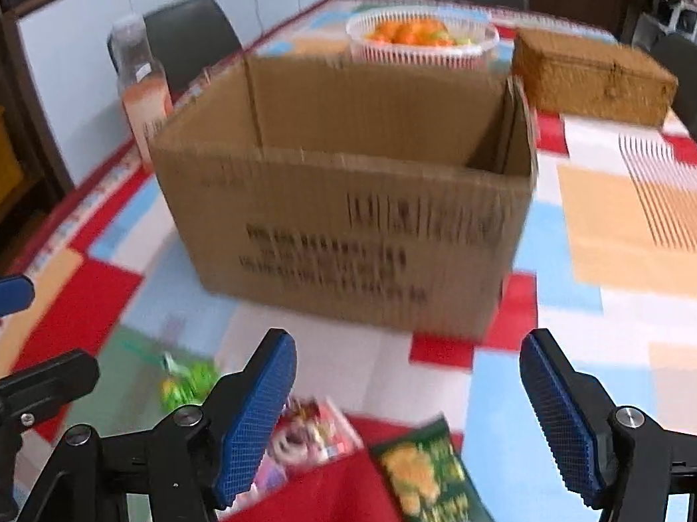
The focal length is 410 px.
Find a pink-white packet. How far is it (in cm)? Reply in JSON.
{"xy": [311, 432], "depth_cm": 22.7}
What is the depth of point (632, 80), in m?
0.52
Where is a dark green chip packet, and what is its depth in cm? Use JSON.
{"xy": [434, 481], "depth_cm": 21.0}
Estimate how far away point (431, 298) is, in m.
0.26
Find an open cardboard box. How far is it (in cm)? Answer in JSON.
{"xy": [348, 197], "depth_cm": 21.1}
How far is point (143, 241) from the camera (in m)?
0.35
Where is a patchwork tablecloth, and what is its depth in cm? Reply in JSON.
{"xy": [654, 218], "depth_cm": 40.7}
